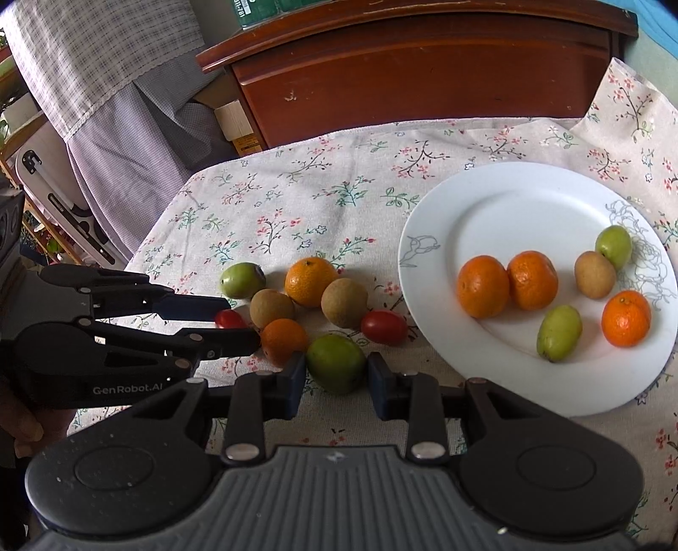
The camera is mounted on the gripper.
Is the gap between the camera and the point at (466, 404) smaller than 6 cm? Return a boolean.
false

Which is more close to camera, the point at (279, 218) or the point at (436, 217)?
the point at (436, 217)

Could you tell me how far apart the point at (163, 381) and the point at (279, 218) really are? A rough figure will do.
about 20 cm

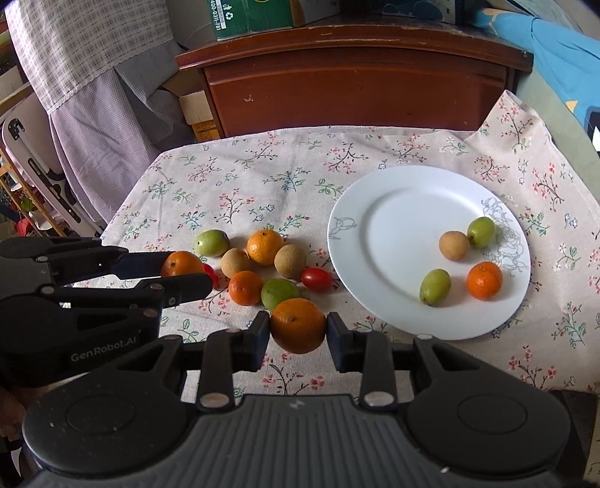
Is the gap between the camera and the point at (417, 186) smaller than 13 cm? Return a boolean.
false

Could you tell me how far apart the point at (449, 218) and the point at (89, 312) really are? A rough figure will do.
about 30 cm

